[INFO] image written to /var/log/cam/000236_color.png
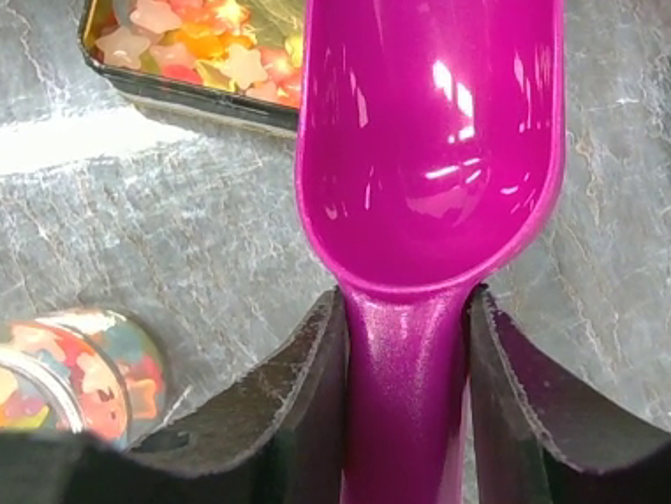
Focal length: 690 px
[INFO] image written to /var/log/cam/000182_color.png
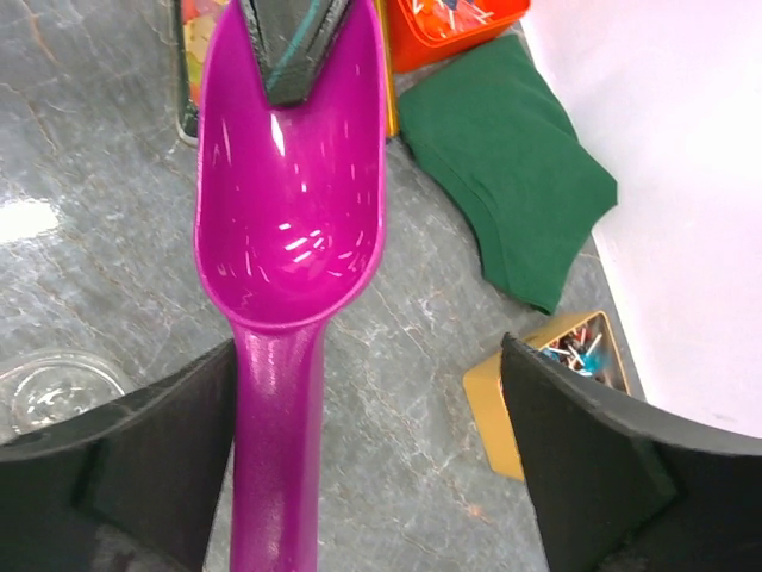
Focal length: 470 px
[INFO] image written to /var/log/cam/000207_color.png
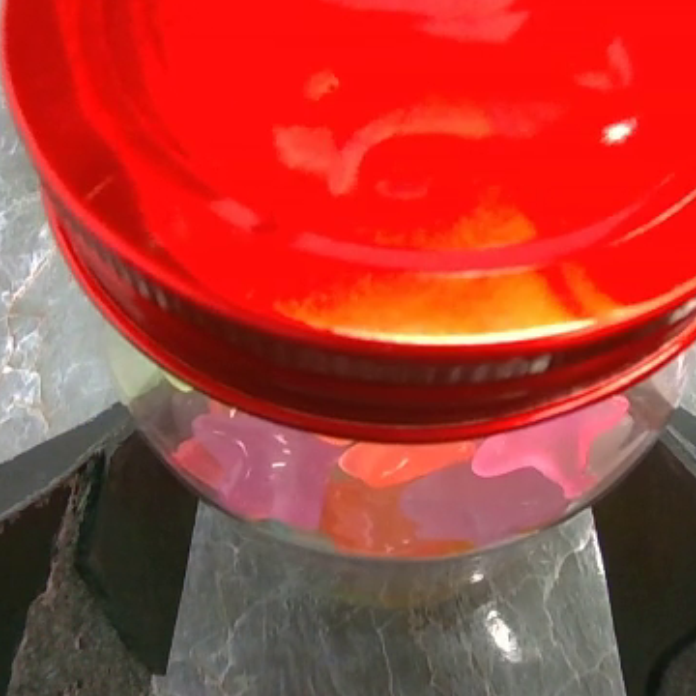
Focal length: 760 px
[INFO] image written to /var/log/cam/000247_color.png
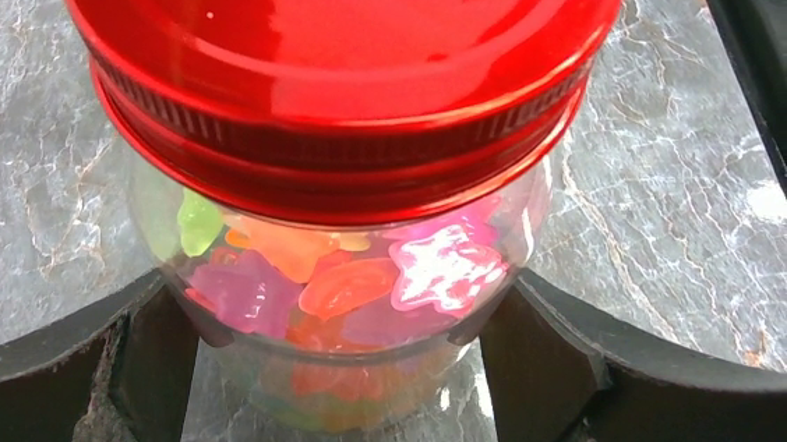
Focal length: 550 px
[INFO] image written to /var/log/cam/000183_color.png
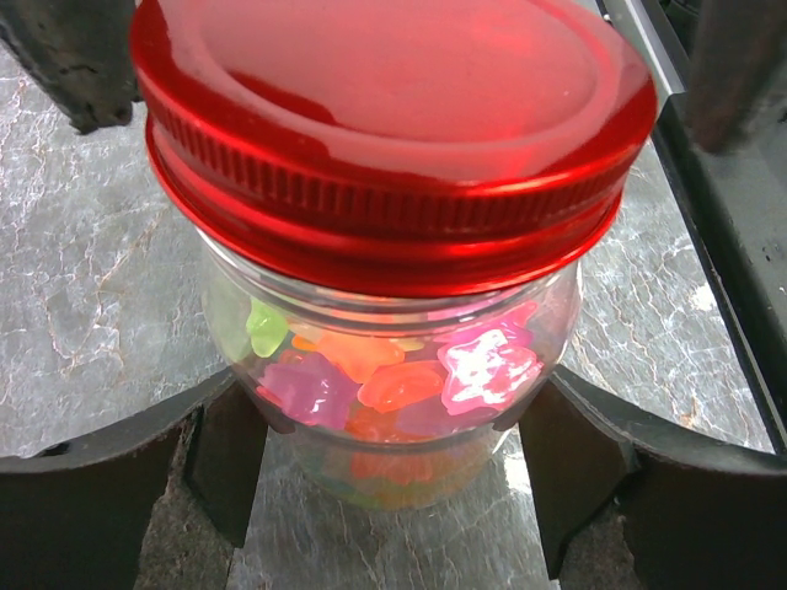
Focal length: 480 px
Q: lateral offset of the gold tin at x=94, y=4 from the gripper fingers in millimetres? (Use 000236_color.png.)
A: left 130
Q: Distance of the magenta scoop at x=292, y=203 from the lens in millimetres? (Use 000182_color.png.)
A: 157
